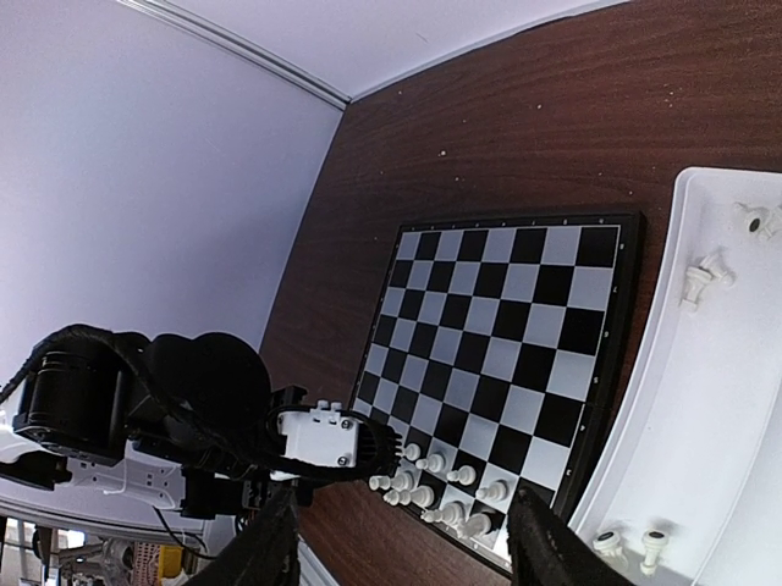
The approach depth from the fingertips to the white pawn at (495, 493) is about 13 cm.
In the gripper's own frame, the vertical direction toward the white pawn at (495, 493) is down.
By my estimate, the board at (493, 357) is 32 cm from the camera.
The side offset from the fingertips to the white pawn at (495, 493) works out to 7 cm to the right.
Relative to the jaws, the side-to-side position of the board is 7 cm to the right.
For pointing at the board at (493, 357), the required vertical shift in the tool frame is down.
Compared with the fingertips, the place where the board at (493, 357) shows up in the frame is higher.
